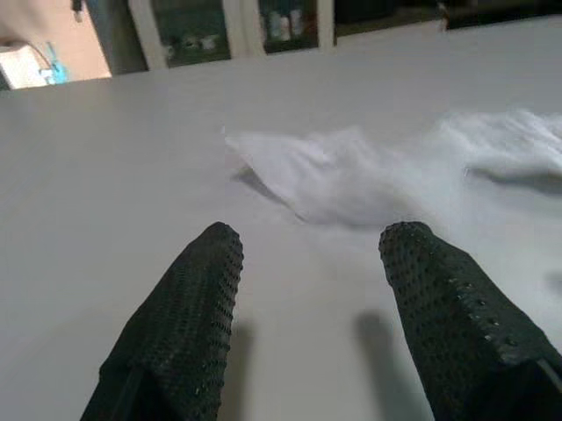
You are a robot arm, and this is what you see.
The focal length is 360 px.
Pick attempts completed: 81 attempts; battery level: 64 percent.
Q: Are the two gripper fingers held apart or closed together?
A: Held apart
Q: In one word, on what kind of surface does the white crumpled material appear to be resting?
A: Table
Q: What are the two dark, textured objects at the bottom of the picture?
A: Gripper fingers
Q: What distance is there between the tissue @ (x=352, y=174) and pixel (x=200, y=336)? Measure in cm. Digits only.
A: 13.7
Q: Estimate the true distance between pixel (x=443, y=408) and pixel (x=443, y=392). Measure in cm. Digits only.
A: 0.3
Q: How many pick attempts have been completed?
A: A total of 81 pick attempts have been completed.
